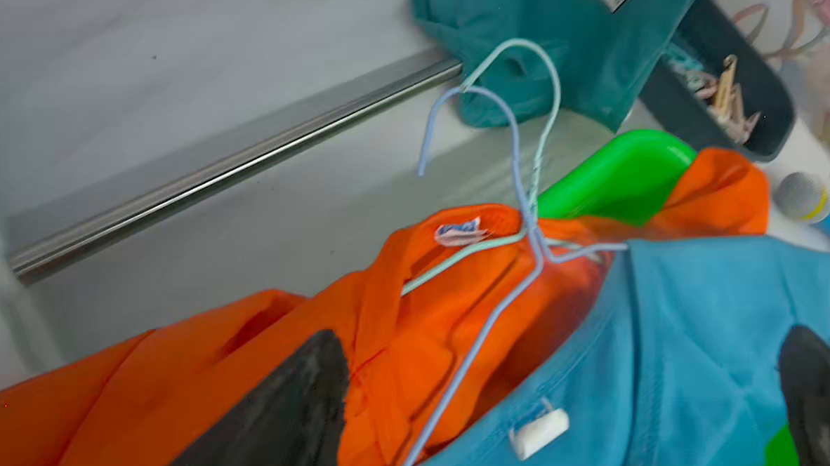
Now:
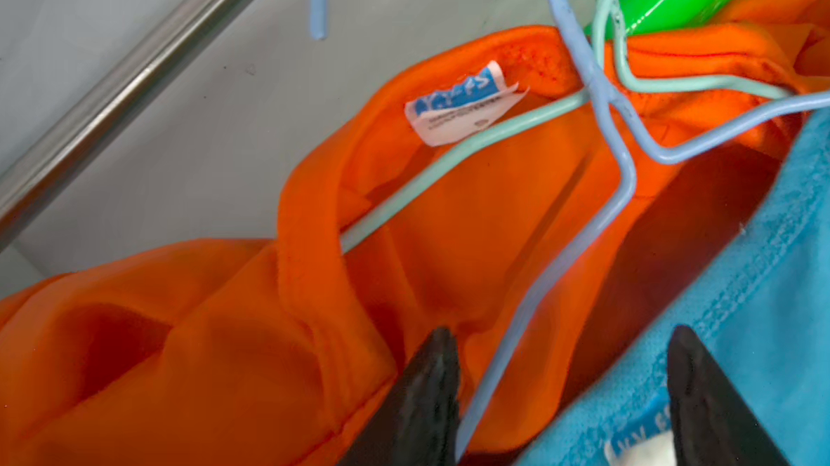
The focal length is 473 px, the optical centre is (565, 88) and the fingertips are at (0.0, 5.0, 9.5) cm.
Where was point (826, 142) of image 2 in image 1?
[619, 274]
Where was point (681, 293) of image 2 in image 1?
[551, 354]
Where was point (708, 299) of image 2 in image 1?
[564, 358]
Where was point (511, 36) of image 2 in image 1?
[487, 206]
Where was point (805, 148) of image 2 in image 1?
[611, 275]
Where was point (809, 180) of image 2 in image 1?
[611, 295]
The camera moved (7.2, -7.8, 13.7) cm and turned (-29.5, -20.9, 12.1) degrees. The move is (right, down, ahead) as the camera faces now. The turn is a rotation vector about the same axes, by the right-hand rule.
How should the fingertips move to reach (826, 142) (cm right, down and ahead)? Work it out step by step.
Match in image 1: (619, 274)
Lens distortion: small, but non-square pixels can throw off triangulation
Depth ≈ 12.4 cm
Right of the camera = (x - centre x) * depth / focal length = (826 - 565) * 12.4 / 473 = 6.8 cm
Down from the camera = (y - centre y) * depth / focal length = (142 - 88) * 12.4 / 473 = 1.4 cm
Offset = (right, down, depth) - fingertips = (6.8, 1.4, 12.4) - (0.0, 5.0, 9.5) = (6.8, -3.6, 2.9) cm
If I closed now, would that point be between the fingertips? no
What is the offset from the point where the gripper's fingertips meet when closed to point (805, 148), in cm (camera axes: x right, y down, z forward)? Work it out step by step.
Match in image 1: (611, 275)
Lens distortion: small, but non-square pixels can throw off triangulation
Depth ≈ 12.4 cm
Right of the camera = (x - centre x) * depth / focal length = (805 - 565) * 12.4 / 473 = 6.3 cm
Down from the camera = (y - centre y) * depth / focal length = (148 - 88) * 12.4 / 473 = 1.6 cm
Offset = (right, down, depth) - fingertips = (6.3, 1.6, 12.4) - (0.0, 5.0, 9.5) = (6.3, -3.4, 2.9) cm
If I closed now, would that point be between the fingertips? no
